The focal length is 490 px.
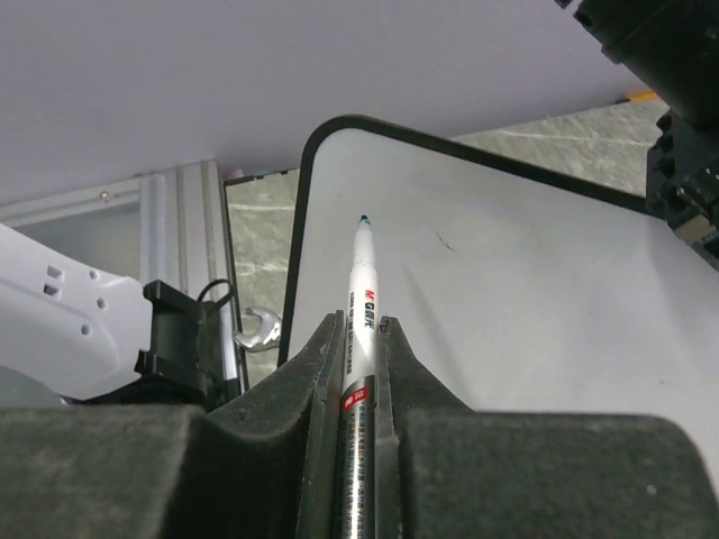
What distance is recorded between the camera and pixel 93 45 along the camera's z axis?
0.453 metres

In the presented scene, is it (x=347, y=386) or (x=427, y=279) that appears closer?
(x=347, y=386)

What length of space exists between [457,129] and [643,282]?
0.492 meters

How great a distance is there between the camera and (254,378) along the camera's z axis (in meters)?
0.444

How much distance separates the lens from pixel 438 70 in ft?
1.814

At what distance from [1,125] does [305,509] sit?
58.1cm

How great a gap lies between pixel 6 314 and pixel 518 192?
0.785ft

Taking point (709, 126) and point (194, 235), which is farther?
point (194, 235)

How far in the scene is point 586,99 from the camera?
639mm

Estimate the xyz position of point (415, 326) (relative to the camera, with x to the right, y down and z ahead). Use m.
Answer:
(0.026, 0.026, 0.222)

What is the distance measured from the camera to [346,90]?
1.809ft

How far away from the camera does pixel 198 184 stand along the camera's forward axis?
0.572m

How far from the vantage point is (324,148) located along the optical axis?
0.671 feet

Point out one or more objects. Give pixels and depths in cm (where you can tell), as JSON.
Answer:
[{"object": "wrench", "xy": [271, 327]}, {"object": "white marker", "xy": [361, 303], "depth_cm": 14.4}]

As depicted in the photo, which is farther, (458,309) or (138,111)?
(138,111)

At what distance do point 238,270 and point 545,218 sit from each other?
38.1 centimetres

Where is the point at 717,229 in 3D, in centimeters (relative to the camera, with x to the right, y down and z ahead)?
(10.6, -1.2, 13.9)

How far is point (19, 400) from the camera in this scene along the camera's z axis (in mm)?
445
